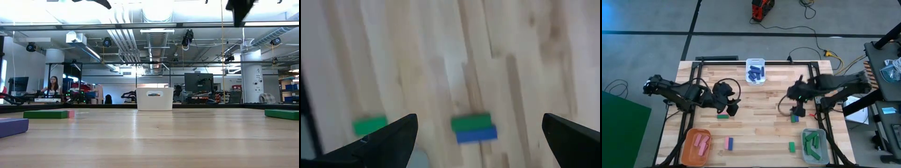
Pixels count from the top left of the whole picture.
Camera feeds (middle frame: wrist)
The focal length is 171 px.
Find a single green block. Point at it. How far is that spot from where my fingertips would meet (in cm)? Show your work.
Where the fingertips would meet: at (484, 122), depth ≈ 10.9 cm
Single green block: at (369, 126), depth ≈ 32.0 cm
Ahead = object depth - fingertip depth = 32.0 - 10.9 = 21.1 cm
Right of the fingertips ≈ -19.6 cm
Down from the fingertips ≈ 4.4 cm
Straight-line distance = √(ahead² + right² + down²) = √(21.1² + (-19.6)² + 4.4²) = 29.1 cm
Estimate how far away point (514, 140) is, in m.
0.33
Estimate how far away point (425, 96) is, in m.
0.33
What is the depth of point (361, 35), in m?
0.32
